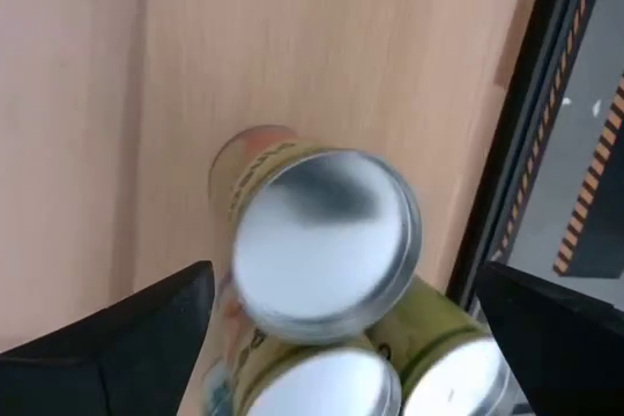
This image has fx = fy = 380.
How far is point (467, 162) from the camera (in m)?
0.308
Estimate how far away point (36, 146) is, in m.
0.212
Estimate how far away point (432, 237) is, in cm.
26.6
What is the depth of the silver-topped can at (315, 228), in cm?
13.1
